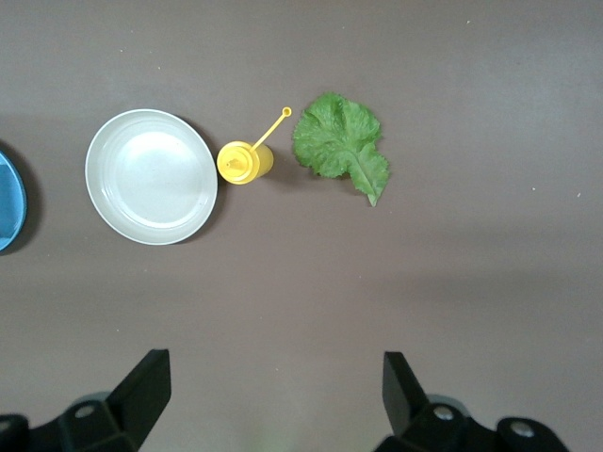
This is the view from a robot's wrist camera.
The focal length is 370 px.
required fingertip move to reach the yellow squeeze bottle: Left 5.1 centimetres / up 10.2 centimetres / forward 24.0 centimetres.
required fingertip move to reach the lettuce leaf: Right 6.2 centimetres / up 15.3 centimetres / forward 36.9 centimetres.
